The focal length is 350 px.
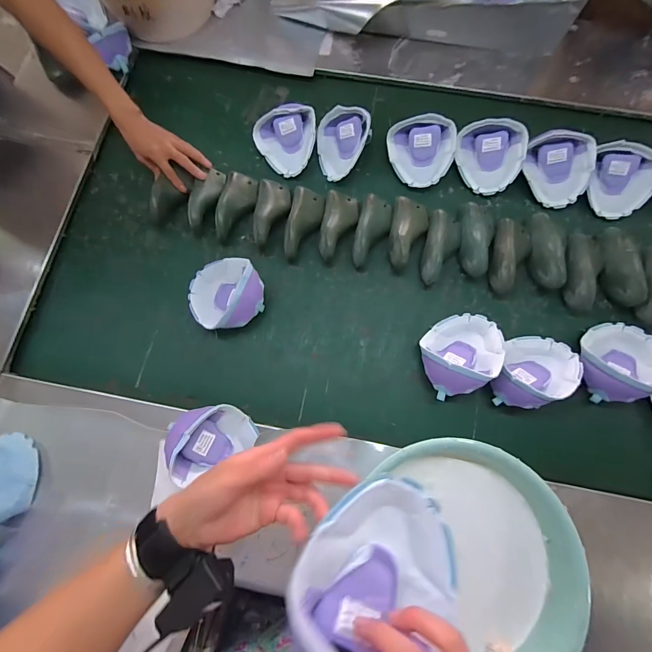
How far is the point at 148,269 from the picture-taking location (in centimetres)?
68.3

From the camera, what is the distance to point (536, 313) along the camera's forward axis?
0.67 m

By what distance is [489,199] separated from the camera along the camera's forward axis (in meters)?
0.72

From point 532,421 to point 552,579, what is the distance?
0.780 ft

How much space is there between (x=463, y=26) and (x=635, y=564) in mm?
1052

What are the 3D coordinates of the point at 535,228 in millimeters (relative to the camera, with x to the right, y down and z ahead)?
(408, -190, 671)

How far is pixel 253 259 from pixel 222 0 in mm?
640

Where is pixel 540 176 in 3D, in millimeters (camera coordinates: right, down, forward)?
(438, -305, 706)

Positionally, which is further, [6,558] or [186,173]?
[186,173]

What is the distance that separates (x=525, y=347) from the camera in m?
0.65

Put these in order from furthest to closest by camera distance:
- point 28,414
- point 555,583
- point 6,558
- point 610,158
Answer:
point 610,158 > point 28,414 > point 6,558 > point 555,583

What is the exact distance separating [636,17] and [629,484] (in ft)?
3.26

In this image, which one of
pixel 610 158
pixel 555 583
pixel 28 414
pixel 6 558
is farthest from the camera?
pixel 610 158

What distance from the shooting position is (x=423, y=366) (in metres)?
0.62

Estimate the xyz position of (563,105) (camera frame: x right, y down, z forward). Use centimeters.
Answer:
(52.3, -48.7, 76.1)

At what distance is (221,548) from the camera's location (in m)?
0.54

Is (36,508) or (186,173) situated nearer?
(36,508)

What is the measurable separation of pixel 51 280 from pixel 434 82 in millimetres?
908

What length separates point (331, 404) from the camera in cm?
62.8

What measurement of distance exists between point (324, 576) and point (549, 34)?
1018 millimetres

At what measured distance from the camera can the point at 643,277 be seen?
619 mm

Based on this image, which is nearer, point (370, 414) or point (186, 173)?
point (370, 414)

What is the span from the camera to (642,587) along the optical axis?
536mm
